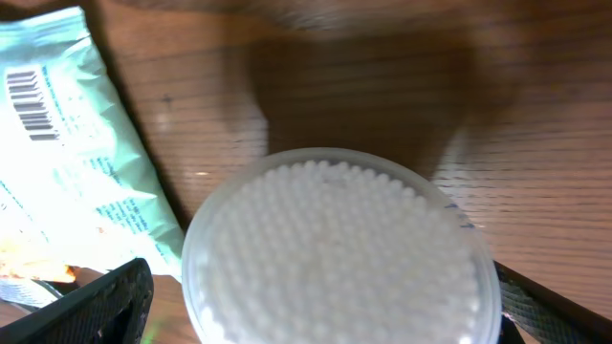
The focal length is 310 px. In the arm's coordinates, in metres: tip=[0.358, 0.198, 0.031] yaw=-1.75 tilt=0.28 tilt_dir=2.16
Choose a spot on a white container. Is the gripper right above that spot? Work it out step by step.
White container: pixel (264, 300)
Spot straight below the gripper: (325, 194)
Gap right in the picture ≈ -0.006 m
Gap up in the picture ≈ 0.013 m (measured parallel to the ground, though from here the point appears below the landing spot)
Picture right, in the arm's axes = (cos(yaw), sin(yaw)) = (cos(-1.75), sin(-1.75)) = (-0.178, -0.984)
Picture up, in the arm's axes = (-sin(yaw), cos(yaw)) = (0.984, -0.178)
Move = gap right × picture right + gap up × picture up = -0.006 × (-0.178, -0.984) + 0.013 × (0.984, -0.178) = (0.014, 0.004) m
Goal = tip + move = (0.358, 0.198) + (0.014, 0.004) = (0.372, 0.202) m
Distance to move = √(0.014² + 0.004²) = 0.015 m
Lined up (within 0.02 m)? 0.015 < 0.02, so yes
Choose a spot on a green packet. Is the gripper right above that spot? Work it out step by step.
Green packet: pixel (86, 209)
Spot straight below the gripper: (325, 194)
Gap right in the picture ≈ -0.099 m
Gap up in the picture ≈ -0.006 m
Picture right, in the arm's axes = (cos(yaw), sin(yaw)) = (cos(-1.75), sin(-1.75)) = (-0.178, -0.984)
Picture up, in the arm's axes = (-sin(yaw), cos(yaw)) = (0.984, -0.178)
Move = gap right × picture right + gap up × picture up = -0.099 × (-0.178, -0.984) + (-0.006) × (0.984, -0.178) = (0.012, 0.098) m
Goal = tip + move = (0.358, 0.198) + (0.012, 0.098) = (0.370, 0.296) m
Distance to move = √(0.012² + 0.098²) = 0.099 m
Lined up (within 0.02 m)? 0.099 ≥ 0.02, so no
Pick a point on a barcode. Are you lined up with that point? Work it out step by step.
Barcode: pixel (26, 86)
Spot straight below the gripper: (325, 194)
Gap right in the picture ≈ -0.101 m
Gap up in the picture ≈ 0.047 m
Picture right, in the arm's axes = (cos(yaw), sin(yaw)) = (cos(-1.75), sin(-1.75)) = (-0.178, -0.984)
Picture up, in the arm's axes = (-sin(yaw), cos(yaw)) = (0.984, -0.178)
Move = gap right × picture right + gap up × picture up = -0.101 × (-0.178, -0.984) + 0.047 × (0.984, -0.178) = (0.064, 0.091) m
Goal = tip + move = (0.358, 0.198) + (0.064, 0.091) = (0.422, 0.289) m
Distance to move = √(0.064² + 0.091²) = 0.111 m
Lined up (within 0.02 m)? 0.111 ≥ 0.02, so no
